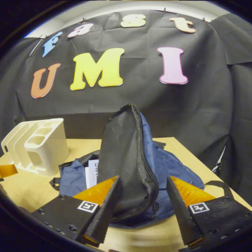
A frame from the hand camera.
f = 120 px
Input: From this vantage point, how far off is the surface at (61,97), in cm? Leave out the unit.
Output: 66.9
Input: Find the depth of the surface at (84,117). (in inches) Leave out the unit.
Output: 26.8
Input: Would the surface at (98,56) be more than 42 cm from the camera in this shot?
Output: yes
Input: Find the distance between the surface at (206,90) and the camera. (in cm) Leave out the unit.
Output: 54.6
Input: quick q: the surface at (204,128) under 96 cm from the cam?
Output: yes
